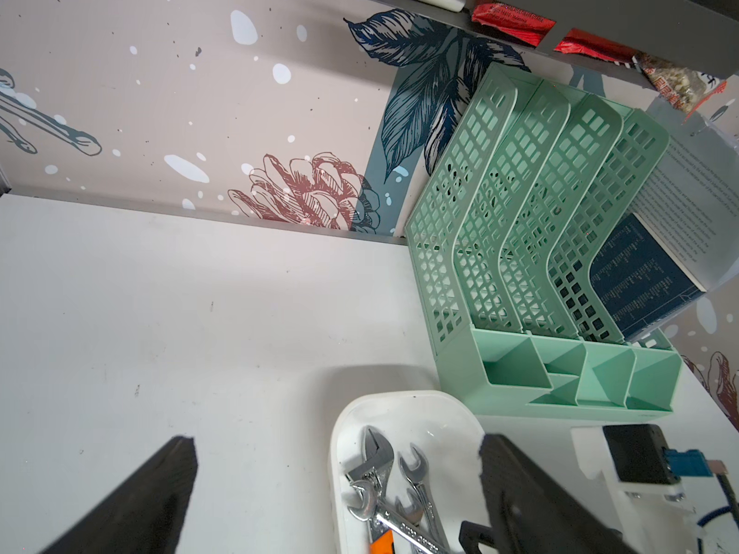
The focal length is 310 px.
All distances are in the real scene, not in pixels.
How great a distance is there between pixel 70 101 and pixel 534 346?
660 mm

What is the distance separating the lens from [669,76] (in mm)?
309

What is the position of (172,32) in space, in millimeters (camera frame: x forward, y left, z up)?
(345, 237, 275)

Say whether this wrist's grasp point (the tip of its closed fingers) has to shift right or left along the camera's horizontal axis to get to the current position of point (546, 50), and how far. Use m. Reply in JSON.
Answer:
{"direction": "right", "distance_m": 0.159}

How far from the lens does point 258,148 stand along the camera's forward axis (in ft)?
1.52

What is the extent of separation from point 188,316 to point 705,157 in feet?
2.09

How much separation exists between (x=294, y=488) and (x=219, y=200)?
41.6cm

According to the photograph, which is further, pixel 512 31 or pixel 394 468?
pixel 394 468

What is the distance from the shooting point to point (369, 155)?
20.04 inches

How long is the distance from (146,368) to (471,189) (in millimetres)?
441

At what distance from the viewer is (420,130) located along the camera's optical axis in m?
0.50

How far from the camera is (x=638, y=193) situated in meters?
0.47

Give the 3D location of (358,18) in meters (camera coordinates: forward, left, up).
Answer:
(0.378, 0.015, 0.299)

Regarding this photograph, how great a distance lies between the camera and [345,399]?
1.230ft

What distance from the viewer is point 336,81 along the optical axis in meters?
0.42

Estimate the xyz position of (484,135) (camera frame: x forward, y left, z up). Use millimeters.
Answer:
(414, -145, 171)

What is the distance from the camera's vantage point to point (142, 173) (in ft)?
1.47

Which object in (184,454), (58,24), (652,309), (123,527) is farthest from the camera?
(652,309)

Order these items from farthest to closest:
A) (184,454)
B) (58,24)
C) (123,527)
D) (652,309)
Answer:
1. (652,309)
2. (58,24)
3. (184,454)
4. (123,527)

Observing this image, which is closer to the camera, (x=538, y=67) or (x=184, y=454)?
(x=184, y=454)

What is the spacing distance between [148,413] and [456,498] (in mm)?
334

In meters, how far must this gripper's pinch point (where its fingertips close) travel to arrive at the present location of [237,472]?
0.27

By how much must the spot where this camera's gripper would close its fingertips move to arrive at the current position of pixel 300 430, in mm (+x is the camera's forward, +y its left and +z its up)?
(242, 68, -109)

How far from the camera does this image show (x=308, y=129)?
46.0 cm

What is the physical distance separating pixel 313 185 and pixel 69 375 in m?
0.39

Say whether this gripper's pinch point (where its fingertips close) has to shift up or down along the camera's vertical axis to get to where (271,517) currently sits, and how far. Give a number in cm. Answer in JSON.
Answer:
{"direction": "down", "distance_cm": 16.1}

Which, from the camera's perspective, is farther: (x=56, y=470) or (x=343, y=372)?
(x=343, y=372)
